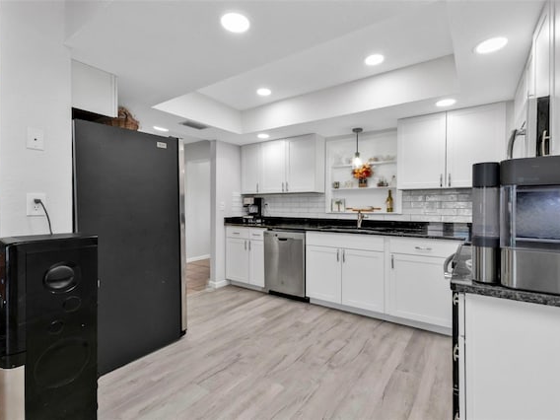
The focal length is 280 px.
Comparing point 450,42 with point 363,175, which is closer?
point 450,42

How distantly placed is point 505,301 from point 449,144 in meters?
2.43

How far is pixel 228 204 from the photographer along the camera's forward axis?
4483 millimetres

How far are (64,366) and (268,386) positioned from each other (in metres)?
1.19

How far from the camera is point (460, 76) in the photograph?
216 cm

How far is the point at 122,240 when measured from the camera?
214 cm

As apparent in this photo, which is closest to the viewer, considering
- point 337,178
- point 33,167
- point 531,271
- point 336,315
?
point 531,271

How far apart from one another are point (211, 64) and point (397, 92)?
5.75ft

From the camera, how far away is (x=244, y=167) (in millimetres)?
4634

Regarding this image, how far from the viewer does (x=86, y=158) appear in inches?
76.2

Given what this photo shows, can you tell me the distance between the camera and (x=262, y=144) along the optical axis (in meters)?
4.39

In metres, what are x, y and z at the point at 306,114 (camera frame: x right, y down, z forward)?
(0.31, -1.13, 3.35)

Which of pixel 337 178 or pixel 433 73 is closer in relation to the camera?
pixel 433 73

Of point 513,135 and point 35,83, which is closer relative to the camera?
point 513,135

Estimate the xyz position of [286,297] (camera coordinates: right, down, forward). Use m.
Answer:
(0.09, 1.15, 3.73)

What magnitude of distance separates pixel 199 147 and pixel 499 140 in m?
4.61

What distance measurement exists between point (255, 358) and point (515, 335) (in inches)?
72.7

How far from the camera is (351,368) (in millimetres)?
2116

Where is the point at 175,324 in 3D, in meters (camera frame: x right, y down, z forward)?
(-0.93, 1.03, 2.55)

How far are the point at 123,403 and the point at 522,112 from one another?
3182mm

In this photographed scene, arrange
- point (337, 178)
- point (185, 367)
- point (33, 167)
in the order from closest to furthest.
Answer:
point (33, 167) < point (185, 367) < point (337, 178)

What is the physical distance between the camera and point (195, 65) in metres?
2.15

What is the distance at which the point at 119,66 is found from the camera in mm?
2155
